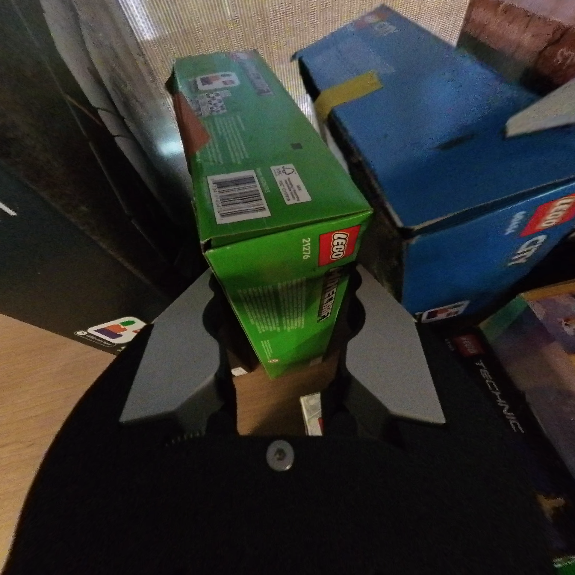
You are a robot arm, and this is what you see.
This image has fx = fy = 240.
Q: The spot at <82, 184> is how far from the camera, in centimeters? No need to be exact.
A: The camera is 10 centimeters from the spot at <82, 184>.
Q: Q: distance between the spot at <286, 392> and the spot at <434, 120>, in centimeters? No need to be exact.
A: Estimated: 30 centimeters.
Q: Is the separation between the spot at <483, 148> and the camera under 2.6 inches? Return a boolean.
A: false
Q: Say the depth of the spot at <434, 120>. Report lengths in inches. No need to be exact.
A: 5 inches, roughly.
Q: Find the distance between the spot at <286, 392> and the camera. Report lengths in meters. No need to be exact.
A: The camera is 0.31 meters from the spot at <286, 392>.
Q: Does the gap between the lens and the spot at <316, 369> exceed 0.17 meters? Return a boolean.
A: true
